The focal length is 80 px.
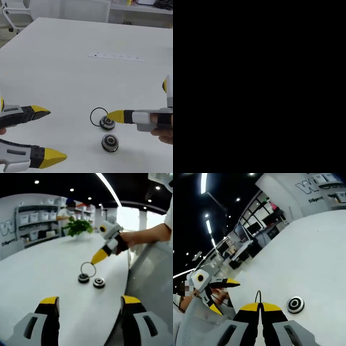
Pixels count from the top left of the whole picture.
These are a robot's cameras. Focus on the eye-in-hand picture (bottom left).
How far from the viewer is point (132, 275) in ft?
1.008

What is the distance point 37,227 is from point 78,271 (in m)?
2.701

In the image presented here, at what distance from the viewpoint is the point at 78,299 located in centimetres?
20.6

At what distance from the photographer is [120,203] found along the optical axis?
3.685 m

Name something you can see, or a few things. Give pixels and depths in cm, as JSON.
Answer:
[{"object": "plant", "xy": [79, 227], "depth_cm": 83.6}]

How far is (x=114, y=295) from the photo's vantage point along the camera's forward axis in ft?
0.698

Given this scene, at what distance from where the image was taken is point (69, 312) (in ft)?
0.541

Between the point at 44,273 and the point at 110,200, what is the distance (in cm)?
526.7

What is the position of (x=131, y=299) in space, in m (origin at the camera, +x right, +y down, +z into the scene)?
(0.062, 0.054, 0.082)

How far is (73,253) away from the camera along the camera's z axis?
0.550 metres

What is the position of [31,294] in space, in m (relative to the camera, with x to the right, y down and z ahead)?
(-0.197, 0.125, 0.201)

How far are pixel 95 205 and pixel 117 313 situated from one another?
5.850m

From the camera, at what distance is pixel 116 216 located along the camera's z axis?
4.336 meters

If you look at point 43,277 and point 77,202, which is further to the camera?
point 77,202

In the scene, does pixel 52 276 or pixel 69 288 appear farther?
pixel 52 276

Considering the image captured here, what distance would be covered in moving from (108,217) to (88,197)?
15.790ft

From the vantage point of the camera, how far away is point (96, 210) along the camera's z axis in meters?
4.629

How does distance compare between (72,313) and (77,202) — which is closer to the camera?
(72,313)
